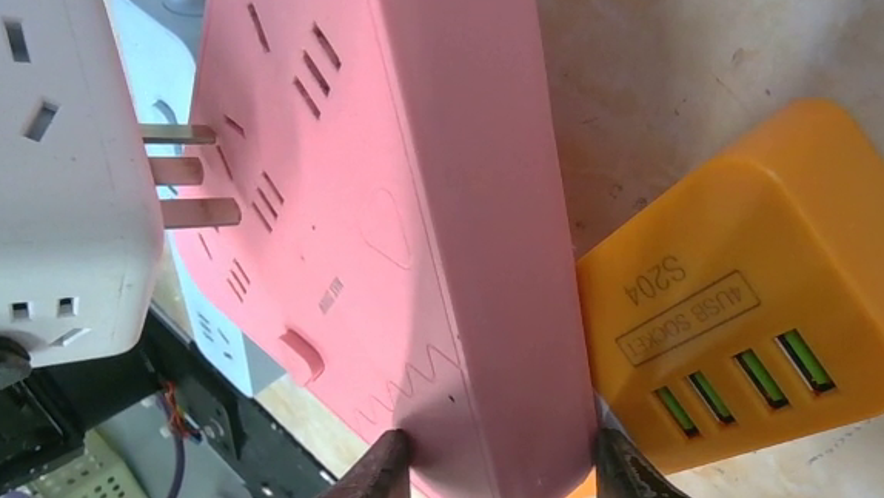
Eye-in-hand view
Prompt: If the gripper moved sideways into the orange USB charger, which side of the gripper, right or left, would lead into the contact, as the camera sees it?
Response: right

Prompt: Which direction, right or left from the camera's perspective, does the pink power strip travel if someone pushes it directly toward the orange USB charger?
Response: right

